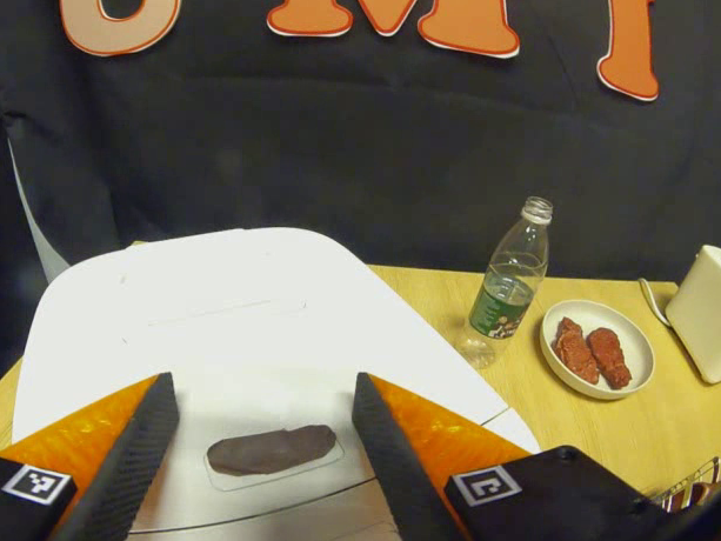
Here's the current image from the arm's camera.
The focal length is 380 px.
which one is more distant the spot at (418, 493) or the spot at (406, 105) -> Between the spot at (418, 493) and the spot at (406, 105), the one lying at greater depth is the spot at (406, 105).
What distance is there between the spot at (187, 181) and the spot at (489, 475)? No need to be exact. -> The spot at (489, 475) lies at a distance from the spot at (187, 181) of about 66 cm.
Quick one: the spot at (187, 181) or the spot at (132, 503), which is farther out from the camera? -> Of the spot at (132, 503) and the spot at (187, 181), the more remote from the camera is the spot at (187, 181).
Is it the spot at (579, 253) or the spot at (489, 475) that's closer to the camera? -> Checking the spot at (579, 253) against the spot at (489, 475), the one with less depth is the spot at (489, 475).
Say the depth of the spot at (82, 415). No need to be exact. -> The range from the camera to the spot at (82, 415) is 9 cm.
